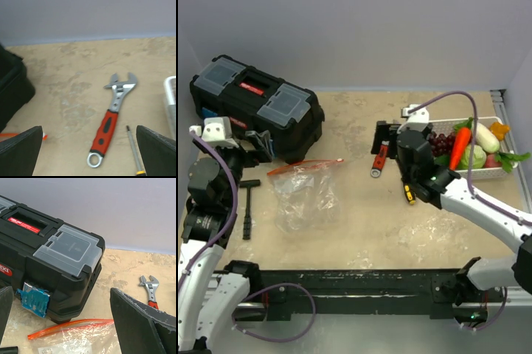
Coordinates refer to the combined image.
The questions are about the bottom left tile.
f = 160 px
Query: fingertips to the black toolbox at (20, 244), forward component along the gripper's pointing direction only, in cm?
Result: 18.2
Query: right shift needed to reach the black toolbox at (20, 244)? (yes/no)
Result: no
